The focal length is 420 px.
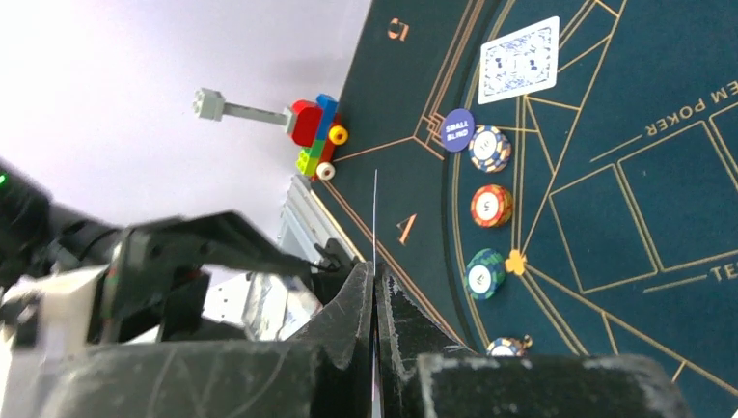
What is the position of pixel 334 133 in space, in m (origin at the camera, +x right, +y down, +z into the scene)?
(-0.054, -0.117, 0.657)

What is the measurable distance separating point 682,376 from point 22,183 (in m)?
0.443

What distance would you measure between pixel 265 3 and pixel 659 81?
544 mm

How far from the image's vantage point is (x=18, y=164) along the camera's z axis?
60.6 centimetres

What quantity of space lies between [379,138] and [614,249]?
0.352 m

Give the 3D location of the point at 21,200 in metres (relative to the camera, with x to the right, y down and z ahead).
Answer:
(-0.209, -0.005, 0.254)

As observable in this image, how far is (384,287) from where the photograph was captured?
116 mm

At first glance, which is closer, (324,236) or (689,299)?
(689,299)

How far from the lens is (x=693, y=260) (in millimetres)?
274

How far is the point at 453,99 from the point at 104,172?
54.6 centimetres

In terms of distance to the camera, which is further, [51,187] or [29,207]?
[51,187]

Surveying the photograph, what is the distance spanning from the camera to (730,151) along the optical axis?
10.33 inches

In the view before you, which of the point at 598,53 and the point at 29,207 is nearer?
the point at 29,207

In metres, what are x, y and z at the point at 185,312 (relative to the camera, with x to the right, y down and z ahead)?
(-0.128, 0.072, 0.292)

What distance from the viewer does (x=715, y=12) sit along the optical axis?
275mm

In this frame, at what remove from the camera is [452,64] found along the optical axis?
483 mm

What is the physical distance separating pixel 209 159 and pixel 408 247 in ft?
1.325

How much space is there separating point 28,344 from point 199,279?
0.112m

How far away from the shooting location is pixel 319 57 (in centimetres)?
71.5

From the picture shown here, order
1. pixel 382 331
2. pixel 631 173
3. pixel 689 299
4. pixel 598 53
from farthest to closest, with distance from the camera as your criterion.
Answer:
1. pixel 598 53
2. pixel 631 173
3. pixel 689 299
4. pixel 382 331

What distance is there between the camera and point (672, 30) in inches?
11.64

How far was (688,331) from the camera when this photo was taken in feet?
0.895

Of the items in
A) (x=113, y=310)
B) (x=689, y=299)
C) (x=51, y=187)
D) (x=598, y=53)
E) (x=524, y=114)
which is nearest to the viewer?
(x=113, y=310)
